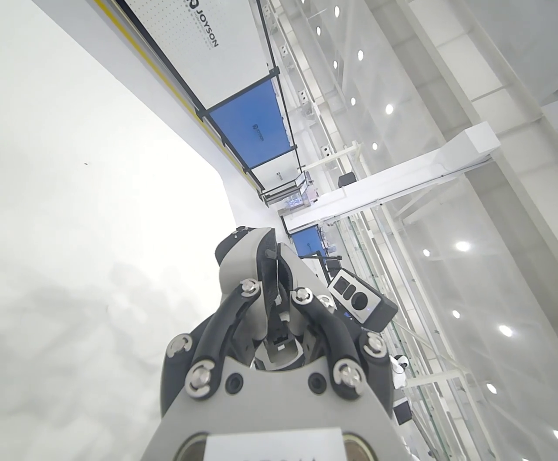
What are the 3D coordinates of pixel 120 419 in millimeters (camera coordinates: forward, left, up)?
(182, 149, -169)

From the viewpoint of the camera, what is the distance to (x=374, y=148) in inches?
182.93

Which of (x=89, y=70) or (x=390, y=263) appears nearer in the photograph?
(x=89, y=70)

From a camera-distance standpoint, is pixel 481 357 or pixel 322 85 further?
pixel 322 85

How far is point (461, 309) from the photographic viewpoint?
3788 mm

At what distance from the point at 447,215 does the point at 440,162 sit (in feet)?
4.021

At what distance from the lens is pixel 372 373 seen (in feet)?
0.215

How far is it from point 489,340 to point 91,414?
5339 mm

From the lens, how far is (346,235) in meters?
5.171

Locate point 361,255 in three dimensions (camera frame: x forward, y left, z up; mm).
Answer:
(5078, -2217, -311)

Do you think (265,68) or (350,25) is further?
(350,25)

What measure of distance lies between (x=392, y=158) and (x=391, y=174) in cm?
129.1

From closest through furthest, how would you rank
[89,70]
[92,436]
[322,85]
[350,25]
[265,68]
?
[92,436], [89,70], [265,68], [350,25], [322,85]

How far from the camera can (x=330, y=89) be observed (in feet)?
16.745

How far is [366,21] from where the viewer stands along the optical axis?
353.7 centimetres

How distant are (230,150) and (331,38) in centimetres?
408.1

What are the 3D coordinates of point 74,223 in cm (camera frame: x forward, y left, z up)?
(20.7, 21.5, 2.1)

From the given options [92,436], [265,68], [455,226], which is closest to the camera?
[92,436]

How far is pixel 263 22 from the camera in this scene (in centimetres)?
158.6

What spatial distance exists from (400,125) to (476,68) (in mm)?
1371

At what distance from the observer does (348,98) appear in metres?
4.808

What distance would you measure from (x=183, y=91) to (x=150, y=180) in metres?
2.186

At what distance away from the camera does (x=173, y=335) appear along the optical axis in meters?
0.281
